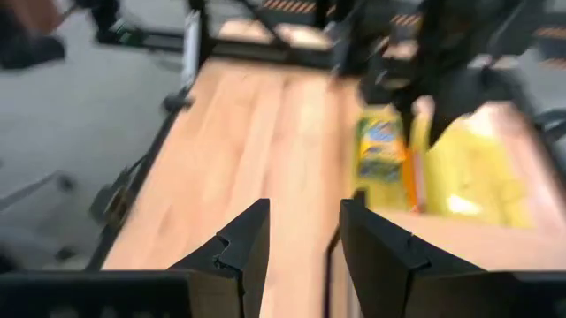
Given pixel (x=268, y=63) and pixel (x=26, y=105), return the one farther from the camera. Answer in a sentence.
Of the pair pixel (x=268, y=63) and pixel (x=26, y=105), the one farther out is pixel (x=26, y=105).
is pixel (x=234, y=183) nearer to camera compared to pixel (x=312, y=59)
Reply YES or NO.
YES.
Estimate how far from the lens pixel (x=253, y=26) is. Measure in cm. Answer in a sentence.
The camera sees pixel (x=253, y=26) at a depth of 77.2 cm.
How far into the scene is pixel (x=393, y=163), counting from the camera (cm)? Answer in a sentence.
Seen from the camera, pixel (x=393, y=163) lies at a depth of 49.9 cm.
Is the camera more than 50 cm away from pixel (x=329, y=56)? Reply YES or NO.
YES.
I'd like to know the distance between pixel (x=253, y=26) and pixel (x=234, y=183). Measure in cm. Tell me briefly.
Straight-line distance, pixel (x=253, y=26) to pixel (x=234, y=183): 49.4 cm.
How far from pixel (x=268, y=63) is pixel (x=329, y=56) (cm)? Answer in a sentence.
The segment joining pixel (x=329, y=56) and pixel (x=268, y=63) has a length of 14.9 cm.
